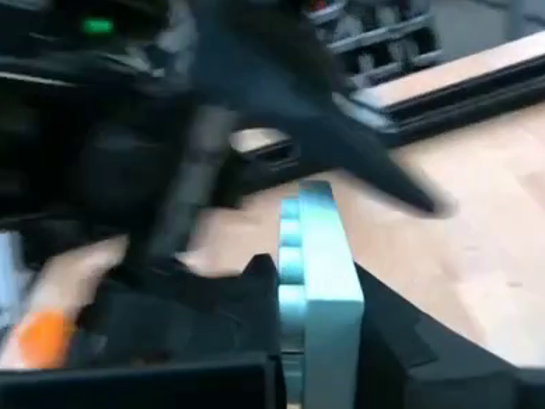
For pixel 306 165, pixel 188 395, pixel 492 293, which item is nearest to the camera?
pixel 188 395

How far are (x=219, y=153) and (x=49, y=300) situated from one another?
0.407 metres

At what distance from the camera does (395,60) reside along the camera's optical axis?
2.044 meters

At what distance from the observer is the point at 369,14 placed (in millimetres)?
1927

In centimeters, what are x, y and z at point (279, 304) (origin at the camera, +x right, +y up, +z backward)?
(0.1, -1.7, -7.9)

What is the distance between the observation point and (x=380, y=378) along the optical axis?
0.217ft

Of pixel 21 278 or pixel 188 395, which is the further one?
pixel 21 278

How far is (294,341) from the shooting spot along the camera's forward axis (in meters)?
0.077

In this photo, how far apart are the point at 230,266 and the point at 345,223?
0.374ft

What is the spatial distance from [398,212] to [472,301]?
0.118 m

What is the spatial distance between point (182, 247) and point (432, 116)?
0.403m

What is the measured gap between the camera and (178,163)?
150mm

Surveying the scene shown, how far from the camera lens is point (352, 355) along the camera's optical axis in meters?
0.077

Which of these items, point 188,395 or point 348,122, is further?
point 348,122

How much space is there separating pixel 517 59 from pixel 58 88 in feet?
1.836

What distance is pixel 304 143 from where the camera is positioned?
0.113 metres

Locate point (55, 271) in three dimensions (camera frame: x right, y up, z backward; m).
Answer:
(-0.252, -0.077, -0.520)

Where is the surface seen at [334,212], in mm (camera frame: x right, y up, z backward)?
(15, -2, -111)

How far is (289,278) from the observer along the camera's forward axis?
0.091 meters

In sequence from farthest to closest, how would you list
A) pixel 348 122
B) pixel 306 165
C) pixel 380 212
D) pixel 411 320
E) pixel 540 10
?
pixel 540 10
pixel 306 165
pixel 380 212
pixel 348 122
pixel 411 320

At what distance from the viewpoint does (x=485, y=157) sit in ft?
1.404

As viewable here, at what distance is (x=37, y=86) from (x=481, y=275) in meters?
0.303

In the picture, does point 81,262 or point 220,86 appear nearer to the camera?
point 220,86
